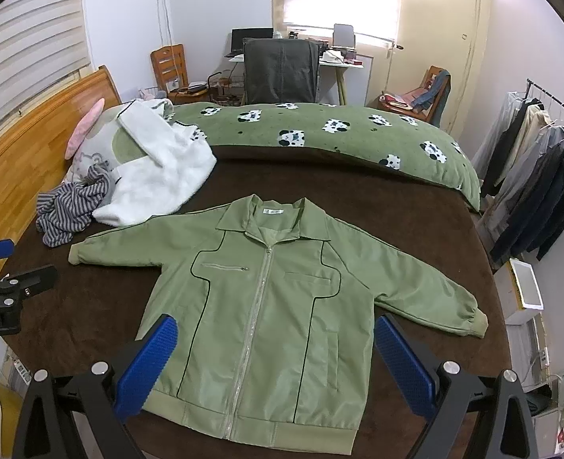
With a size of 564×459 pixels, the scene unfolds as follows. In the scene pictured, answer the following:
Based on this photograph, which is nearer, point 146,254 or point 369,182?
point 146,254

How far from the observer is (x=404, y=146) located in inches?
34.08

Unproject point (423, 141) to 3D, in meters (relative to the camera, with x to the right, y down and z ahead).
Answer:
(0.605, -0.385, 0.880)

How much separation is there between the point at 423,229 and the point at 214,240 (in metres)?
0.68

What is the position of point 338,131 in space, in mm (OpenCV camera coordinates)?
(221, -382, 888)

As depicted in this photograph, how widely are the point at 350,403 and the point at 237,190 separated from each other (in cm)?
73.0

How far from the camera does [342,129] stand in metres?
0.89

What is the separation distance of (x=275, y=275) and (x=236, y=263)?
0.356 feet

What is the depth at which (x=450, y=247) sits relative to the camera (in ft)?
2.25

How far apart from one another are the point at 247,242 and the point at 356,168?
54.4cm

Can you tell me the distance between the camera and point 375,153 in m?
0.86

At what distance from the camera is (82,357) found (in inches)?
16.17

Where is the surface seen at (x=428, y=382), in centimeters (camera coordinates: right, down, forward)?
(5.0, 5.0, 6.0)

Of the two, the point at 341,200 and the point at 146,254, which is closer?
the point at 146,254

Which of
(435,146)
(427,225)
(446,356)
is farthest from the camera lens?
(435,146)

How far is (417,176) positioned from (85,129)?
4.874 ft

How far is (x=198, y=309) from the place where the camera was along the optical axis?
0.54 meters

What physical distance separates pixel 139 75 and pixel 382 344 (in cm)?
228.1

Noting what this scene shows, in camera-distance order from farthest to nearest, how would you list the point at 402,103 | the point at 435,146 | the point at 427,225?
the point at 402,103
the point at 435,146
the point at 427,225

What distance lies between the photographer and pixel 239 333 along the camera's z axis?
506mm

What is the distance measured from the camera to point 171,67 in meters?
1.79

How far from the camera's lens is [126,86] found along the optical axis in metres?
1.38

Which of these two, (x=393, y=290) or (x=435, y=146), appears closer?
(x=393, y=290)
